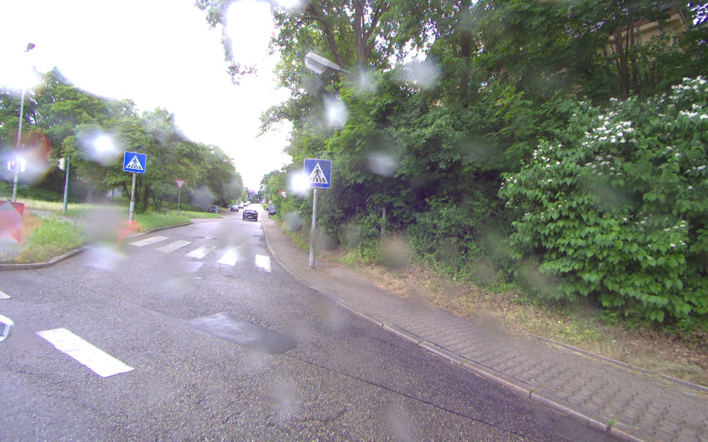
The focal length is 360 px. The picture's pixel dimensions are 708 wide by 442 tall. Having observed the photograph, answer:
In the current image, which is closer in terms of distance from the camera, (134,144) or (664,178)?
(664,178)

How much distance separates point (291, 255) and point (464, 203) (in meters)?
6.74

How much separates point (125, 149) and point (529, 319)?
829 inches

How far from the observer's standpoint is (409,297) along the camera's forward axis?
25.7 feet

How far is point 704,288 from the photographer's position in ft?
17.3

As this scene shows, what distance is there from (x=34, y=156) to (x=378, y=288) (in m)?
45.3

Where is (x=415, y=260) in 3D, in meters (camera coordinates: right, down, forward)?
(1.61, 0.79, 9.87)

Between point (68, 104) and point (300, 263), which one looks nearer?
point (300, 263)

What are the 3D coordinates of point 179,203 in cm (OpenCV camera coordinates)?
(-2951, -436, 6086)

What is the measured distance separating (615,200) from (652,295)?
1.42 meters

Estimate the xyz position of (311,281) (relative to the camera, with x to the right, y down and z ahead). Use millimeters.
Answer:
(-1110, 1219, 9121)

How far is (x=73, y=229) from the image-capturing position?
1024cm

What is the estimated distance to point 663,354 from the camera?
4.94 metres

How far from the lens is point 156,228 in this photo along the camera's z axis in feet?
57.2

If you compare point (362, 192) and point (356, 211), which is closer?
point (362, 192)

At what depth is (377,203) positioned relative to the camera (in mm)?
10961

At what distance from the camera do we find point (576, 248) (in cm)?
576

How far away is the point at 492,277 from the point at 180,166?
20.5 metres

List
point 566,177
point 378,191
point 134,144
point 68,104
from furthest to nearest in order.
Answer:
point 68,104, point 134,144, point 378,191, point 566,177

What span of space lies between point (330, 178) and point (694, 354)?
870 cm

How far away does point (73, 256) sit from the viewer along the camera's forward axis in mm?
8344

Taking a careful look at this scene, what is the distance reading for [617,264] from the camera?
207 inches

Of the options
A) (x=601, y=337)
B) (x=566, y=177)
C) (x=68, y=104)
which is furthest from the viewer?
(x=68, y=104)
